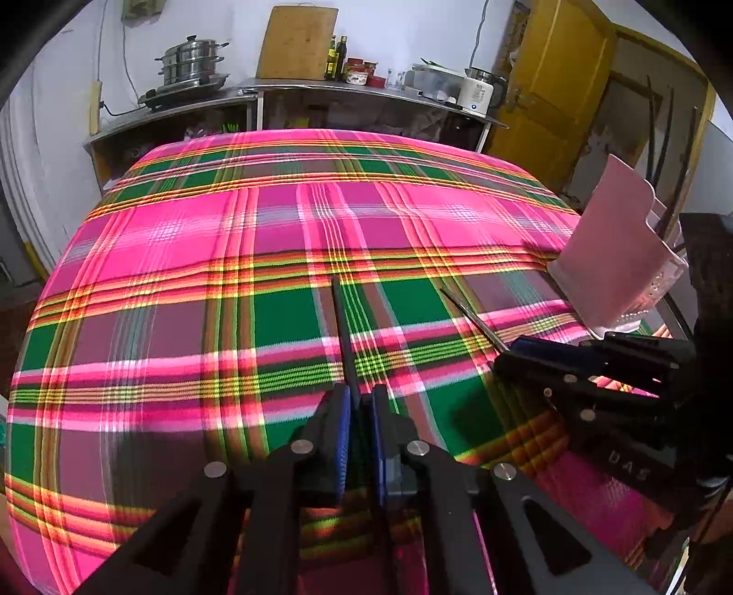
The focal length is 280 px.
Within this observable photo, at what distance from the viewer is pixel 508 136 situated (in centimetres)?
112.6

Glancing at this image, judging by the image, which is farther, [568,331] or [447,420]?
[568,331]

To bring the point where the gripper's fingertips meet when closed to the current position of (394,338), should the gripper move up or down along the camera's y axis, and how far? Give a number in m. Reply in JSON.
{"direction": "up", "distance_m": 0.025}

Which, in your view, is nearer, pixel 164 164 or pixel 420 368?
pixel 420 368

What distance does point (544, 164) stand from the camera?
133.5 centimetres

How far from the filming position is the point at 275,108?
97.5cm

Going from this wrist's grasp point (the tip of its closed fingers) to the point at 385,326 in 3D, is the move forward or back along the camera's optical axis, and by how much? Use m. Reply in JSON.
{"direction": "forward", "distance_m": 0.027}

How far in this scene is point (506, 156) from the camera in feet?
4.07

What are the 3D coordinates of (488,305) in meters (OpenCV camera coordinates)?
(0.088, -0.011, 0.184)

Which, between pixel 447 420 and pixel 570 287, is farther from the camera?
pixel 570 287

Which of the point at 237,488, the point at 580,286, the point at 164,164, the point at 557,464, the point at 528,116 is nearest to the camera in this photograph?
the point at 237,488

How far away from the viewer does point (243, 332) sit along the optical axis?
0.14 metres

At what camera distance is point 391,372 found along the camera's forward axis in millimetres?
140

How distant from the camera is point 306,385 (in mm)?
128

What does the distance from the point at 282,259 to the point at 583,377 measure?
187mm

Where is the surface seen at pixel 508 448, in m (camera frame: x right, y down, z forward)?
(0.076, 0.068, 0.123)

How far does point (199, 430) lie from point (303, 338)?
0.07 meters

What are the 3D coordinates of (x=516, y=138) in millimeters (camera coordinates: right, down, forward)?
(851, -1011, 1148)

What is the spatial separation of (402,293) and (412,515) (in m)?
0.13

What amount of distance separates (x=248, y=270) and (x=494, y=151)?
1.57 metres

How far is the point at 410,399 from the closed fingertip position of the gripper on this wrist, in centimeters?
2.4

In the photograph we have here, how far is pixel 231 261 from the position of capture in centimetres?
16.6

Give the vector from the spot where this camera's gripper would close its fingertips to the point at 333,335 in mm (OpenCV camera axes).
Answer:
(-15, -27, 17)

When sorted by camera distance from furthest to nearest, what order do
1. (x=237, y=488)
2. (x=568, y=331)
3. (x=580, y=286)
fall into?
(x=580, y=286), (x=568, y=331), (x=237, y=488)

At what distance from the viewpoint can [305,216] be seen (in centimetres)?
20.8

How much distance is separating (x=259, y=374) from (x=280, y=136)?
381mm

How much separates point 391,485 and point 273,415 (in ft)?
0.22
